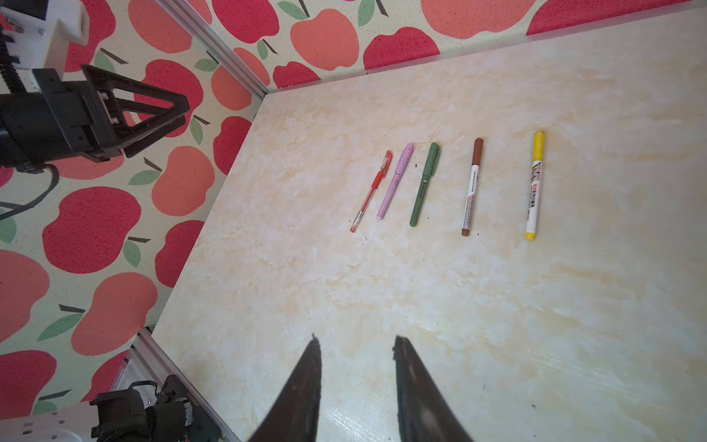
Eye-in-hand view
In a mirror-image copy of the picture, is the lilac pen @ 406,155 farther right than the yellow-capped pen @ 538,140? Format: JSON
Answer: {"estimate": "yes"}
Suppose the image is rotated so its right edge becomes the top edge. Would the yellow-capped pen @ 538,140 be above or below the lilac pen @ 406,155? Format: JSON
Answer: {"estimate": "above"}
